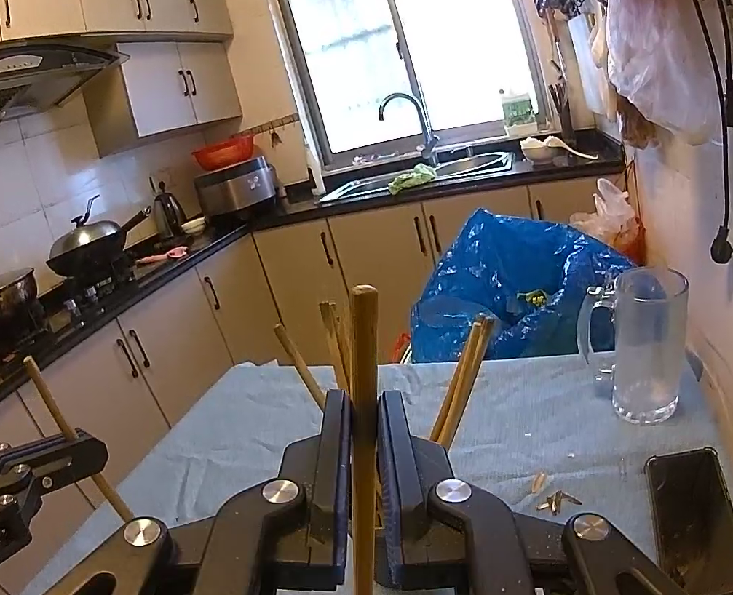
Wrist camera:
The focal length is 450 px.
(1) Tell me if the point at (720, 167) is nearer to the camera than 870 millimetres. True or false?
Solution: True.
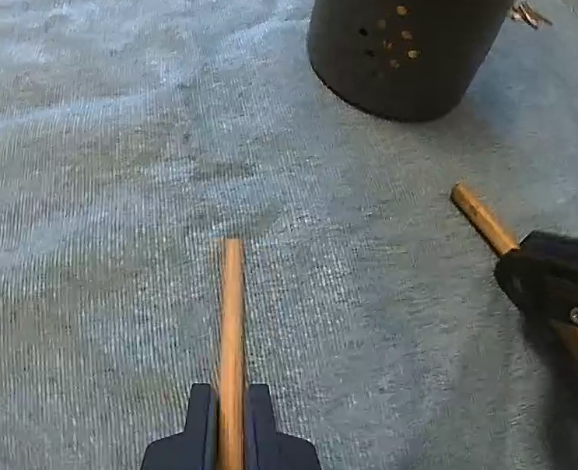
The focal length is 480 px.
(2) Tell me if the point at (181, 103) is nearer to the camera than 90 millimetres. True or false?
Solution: False.
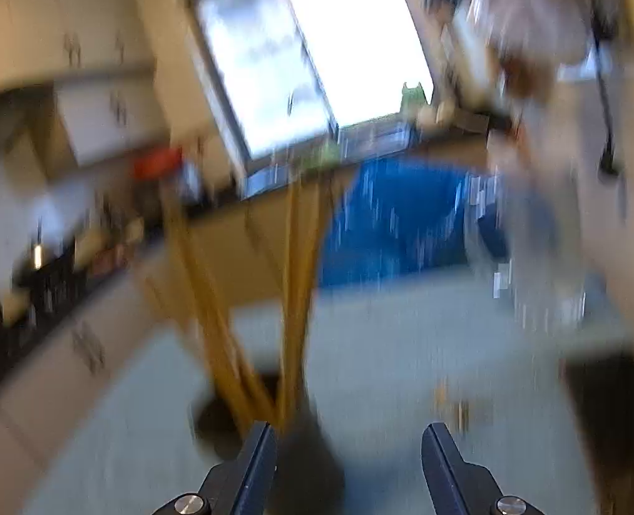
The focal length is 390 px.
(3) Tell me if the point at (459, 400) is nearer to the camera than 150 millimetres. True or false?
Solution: False.
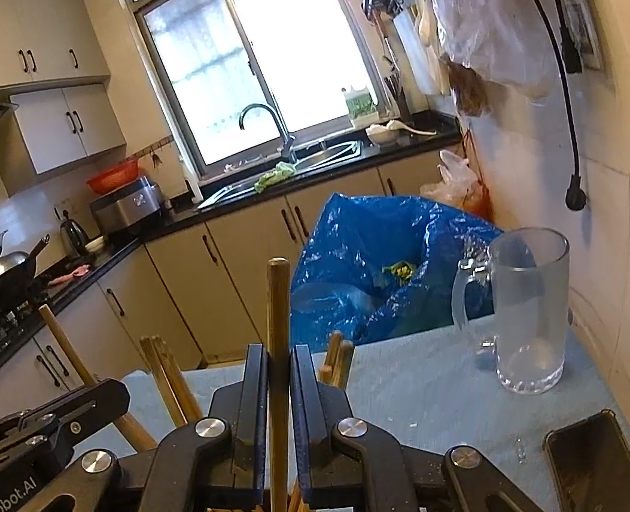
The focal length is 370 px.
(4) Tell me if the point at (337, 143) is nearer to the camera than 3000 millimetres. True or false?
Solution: True.
